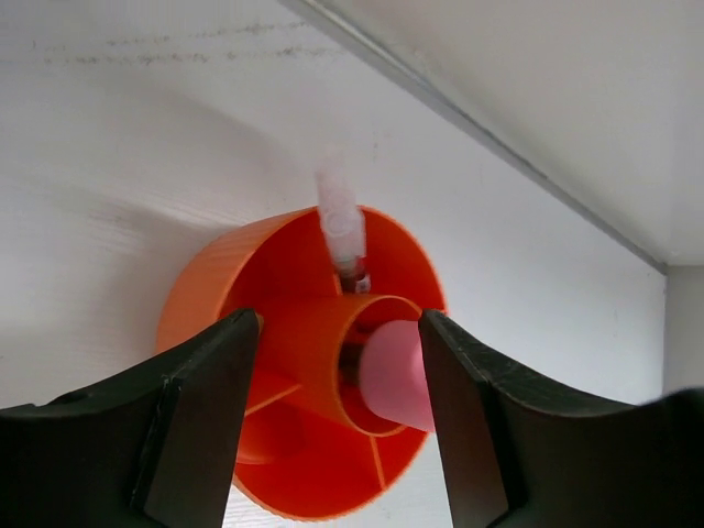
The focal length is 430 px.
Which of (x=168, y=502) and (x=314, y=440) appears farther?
(x=314, y=440)

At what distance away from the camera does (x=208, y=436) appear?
0.331ft

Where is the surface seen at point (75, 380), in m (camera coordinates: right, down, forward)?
(-0.140, 0.055, 0.213)

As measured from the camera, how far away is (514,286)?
18.98 inches

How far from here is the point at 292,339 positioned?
0.651 feet

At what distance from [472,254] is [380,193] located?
134 millimetres

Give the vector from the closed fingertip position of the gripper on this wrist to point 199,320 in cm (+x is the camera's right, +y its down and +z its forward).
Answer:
(-5.8, 0.4, 2.6)

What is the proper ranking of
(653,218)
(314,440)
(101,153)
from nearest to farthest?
(101,153), (314,440), (653,218)

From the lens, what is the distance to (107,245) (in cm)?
22.4

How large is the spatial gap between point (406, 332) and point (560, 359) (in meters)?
0.46

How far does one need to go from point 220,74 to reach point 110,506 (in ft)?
0.86

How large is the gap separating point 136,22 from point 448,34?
236mm

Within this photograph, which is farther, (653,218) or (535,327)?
(653,218)

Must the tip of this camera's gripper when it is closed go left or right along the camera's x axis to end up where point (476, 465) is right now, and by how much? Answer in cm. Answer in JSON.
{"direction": "right", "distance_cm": 2.9}

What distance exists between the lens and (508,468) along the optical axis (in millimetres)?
66

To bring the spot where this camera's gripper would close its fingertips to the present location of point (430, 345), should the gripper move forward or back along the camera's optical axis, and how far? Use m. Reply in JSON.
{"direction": "back", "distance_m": 0.018}

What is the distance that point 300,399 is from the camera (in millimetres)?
193

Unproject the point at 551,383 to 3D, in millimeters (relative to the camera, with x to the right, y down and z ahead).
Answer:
(38, 22, 84)

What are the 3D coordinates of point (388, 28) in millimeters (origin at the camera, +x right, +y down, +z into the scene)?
(28, -203, 358)

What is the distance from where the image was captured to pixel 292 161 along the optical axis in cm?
29.9

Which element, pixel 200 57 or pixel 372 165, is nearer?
pixel 200 57

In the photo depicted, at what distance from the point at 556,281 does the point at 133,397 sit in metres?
0.56

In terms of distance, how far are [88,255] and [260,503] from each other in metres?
0.15

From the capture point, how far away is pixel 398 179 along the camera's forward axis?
36.7 cm

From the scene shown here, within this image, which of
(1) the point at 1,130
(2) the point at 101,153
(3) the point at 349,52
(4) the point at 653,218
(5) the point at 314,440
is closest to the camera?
(1) the point at 1,130

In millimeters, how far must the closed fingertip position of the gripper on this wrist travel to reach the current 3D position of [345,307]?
38

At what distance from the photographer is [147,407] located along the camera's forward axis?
2.85 inches
